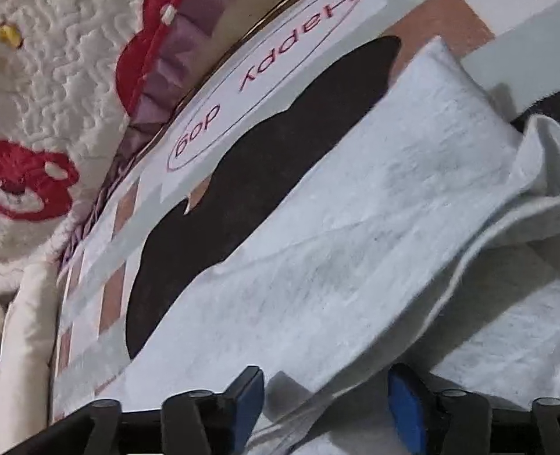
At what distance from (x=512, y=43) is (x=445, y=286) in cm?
14.9

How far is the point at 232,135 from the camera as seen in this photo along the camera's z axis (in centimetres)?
37.1

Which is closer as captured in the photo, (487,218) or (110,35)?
(487,218)

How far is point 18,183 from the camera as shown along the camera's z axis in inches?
23.57

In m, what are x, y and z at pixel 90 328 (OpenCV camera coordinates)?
(-0.242, 0.120, 0.503)

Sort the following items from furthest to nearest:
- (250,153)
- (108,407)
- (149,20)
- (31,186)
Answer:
(31,186), (149,20), (250,153), (108,407)

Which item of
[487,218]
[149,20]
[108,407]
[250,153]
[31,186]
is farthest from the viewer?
[31,186]

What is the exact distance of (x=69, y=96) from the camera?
0.491 metres

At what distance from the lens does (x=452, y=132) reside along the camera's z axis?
0.145 meters

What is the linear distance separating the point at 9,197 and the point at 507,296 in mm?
728

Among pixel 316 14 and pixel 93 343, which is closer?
pixel 316 14

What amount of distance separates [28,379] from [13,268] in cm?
31.0

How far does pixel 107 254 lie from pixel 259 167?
0.317 m

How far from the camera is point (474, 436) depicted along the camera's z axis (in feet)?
0.228

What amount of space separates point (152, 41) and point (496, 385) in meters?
0.469

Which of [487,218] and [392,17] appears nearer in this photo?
[487,218]

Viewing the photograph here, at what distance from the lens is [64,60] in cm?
44.8

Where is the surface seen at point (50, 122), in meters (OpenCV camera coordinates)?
(-0.310, -0.148, 0.516)

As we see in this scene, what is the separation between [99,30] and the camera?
42.2 centimetres

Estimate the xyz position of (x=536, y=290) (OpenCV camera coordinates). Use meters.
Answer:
(0.077, 0.017, 0.114)

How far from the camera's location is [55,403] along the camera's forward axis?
1.811 feet

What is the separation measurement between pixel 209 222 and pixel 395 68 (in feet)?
0.599

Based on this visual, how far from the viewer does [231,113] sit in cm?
39.4
